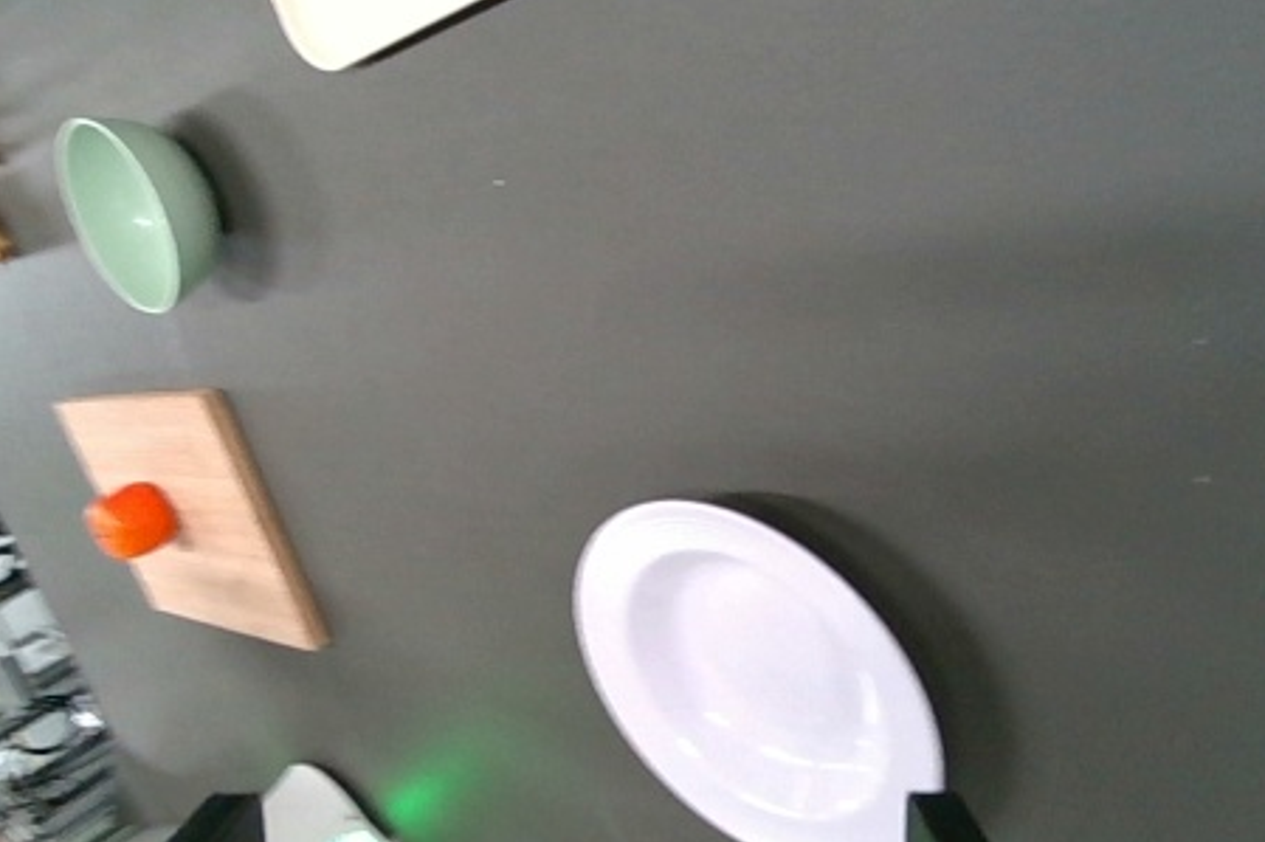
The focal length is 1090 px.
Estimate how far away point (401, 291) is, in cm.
65.5
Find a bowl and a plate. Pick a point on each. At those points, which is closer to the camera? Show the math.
Bowl: pixel (136, 195), depth ≈ 75.1 cm
Plate: pixel (750, 674), depth ≈ 58.9 cm
Depths: 58.9 < 75.1
Closer: plate
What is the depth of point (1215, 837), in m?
0.452
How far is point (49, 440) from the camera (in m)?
1.191
